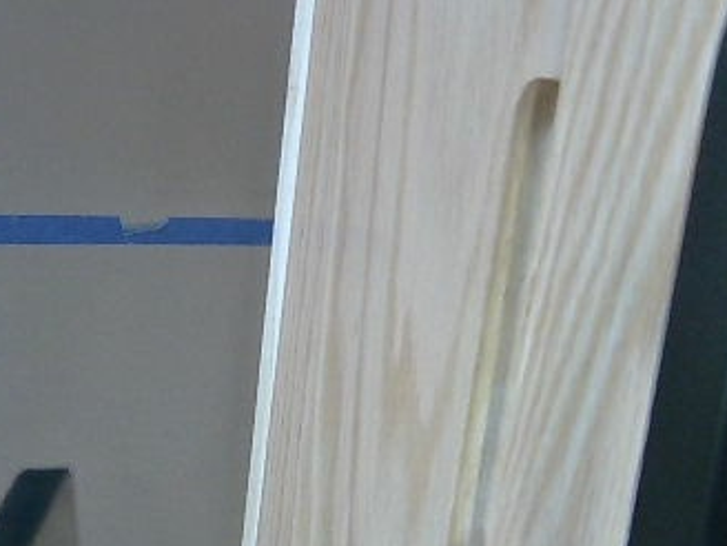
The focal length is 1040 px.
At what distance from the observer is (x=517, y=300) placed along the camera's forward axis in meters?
0.236

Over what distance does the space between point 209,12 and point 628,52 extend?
0.181 meters

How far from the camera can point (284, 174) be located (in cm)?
35.8

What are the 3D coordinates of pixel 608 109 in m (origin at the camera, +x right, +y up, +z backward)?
(0.047, 0.031, -0.201)

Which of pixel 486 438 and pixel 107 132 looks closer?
pixel 486 438

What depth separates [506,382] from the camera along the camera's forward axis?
9.35 inches

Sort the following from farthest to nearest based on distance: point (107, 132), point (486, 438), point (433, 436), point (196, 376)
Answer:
1. point (196, 376)
2. point (107, 132)
3. point (433, 436)
4. point (486, 438)

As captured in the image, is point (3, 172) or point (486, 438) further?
point (3, 172)

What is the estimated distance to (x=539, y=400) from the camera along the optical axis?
220mm

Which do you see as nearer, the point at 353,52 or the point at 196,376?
the point at 353,52

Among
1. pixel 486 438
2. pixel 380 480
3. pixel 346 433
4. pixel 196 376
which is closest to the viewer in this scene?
pixel 486 438

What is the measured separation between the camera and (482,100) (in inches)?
9.55

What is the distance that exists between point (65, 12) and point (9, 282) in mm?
90

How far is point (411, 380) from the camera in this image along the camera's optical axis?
275 mm

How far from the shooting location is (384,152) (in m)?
0.289

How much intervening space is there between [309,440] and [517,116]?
0.150 metres

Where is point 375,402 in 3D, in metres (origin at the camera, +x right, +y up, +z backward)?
(0.003, -0.037, -0.295)

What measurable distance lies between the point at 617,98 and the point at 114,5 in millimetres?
188

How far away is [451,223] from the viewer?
0.256 metres

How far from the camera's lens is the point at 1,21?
314 millimetres

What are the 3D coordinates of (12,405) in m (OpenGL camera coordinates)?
(-0.119, -0.045, -0.348)

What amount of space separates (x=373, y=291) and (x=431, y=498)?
0.061 metres

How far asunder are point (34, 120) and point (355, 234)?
0.365 feet
